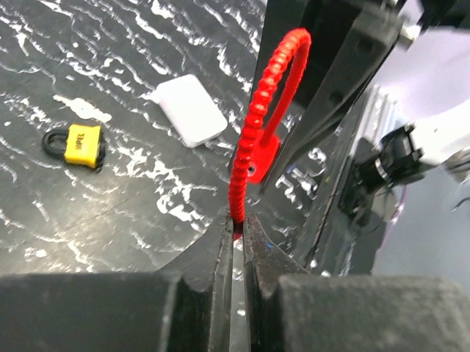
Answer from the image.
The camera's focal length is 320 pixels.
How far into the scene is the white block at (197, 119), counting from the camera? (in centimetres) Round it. 48 centimetres
